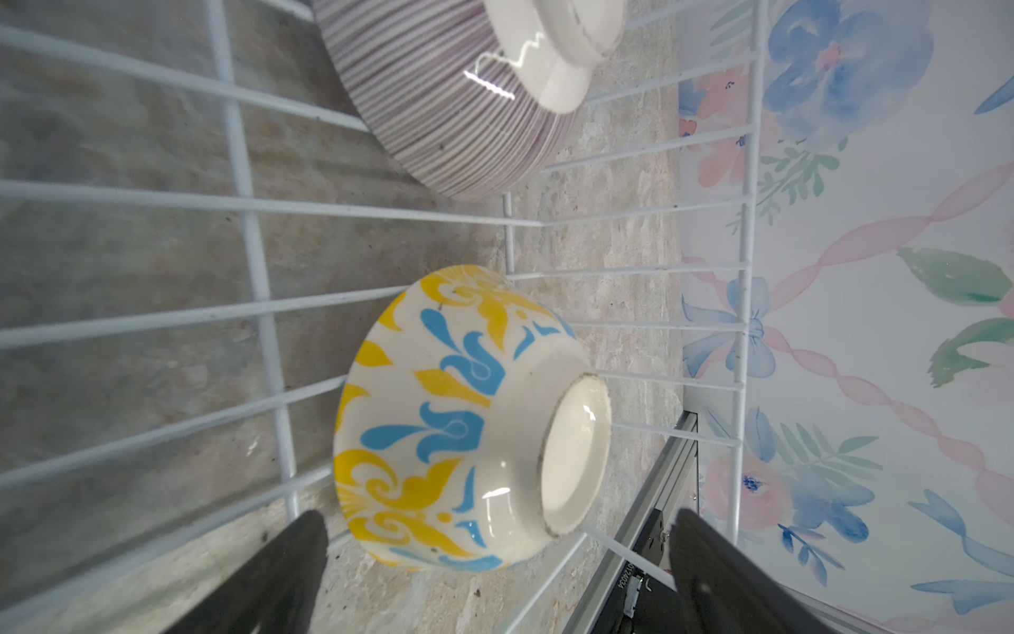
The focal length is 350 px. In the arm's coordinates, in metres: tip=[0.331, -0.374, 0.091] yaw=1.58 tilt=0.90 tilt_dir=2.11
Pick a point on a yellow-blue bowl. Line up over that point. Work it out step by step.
Yellow-blue bowl: pixel (455, 417)
Spot straight below the gripper: (465, 513)
Error right in the picture ≈ -0.001 m
Error up in the picture ≈ 0.026 m
Picture right, in the arm's axes = (cos(yaw), sin(yaw)) = (cos(1.58), sin(1.58)) = (-0.009, 1.000)
Picture up, in the arm's axes = (-sin(yaw), cos(yaw)) = (-1.000, -0.009)
Move = error right × picture right + error up × picture up = -0.001 × (-0.009, 1.000) + 0.026 × (-1.000, -0.009) = (-0.026, -0.001) m
Goal = tip + move = (0.331, -0.374) + (-0.026, -0.001) = (0.305, -0.375) m
Distance to move = √((-0.026)² + (-0.001)²) = 0.026 m
Lined up already (within 0.02 m)? 0.026 ≥ 0.02, so no
